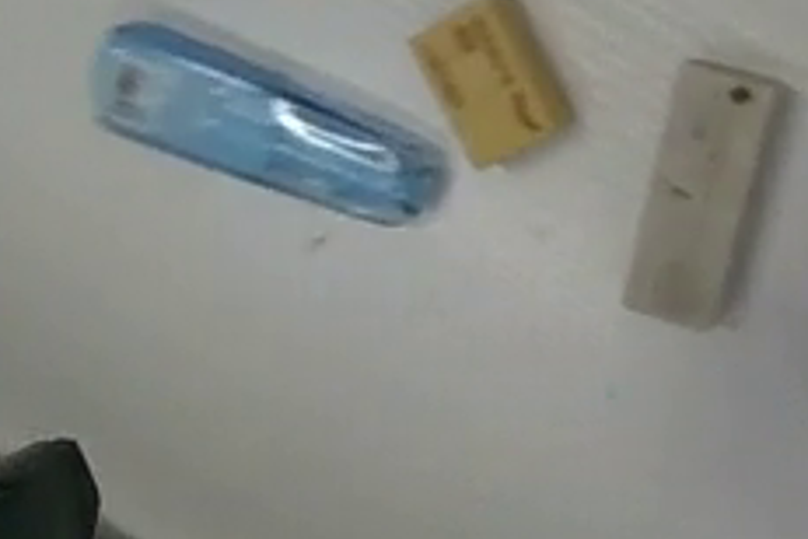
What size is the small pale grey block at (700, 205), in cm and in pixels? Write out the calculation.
True size ≈ 5.5 cm
Opposite edges: (671, 319), (736, 72)
Apparent size = √((736 − 671)² + (319 − 72)²) = 255 px
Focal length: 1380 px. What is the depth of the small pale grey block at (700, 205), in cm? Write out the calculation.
Depth = focal length × true size ÷ apparent size = 1380 × 5.5 ÷ 255 = 29.8 cm
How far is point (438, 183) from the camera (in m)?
0.311
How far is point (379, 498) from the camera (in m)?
0.344
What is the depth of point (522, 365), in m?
0.318
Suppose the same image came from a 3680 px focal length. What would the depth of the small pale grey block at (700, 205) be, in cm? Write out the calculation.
Depth = focal length × true size ÷ apparent size = 3680 × 5.5 ÷ 255 = 79.4 cm
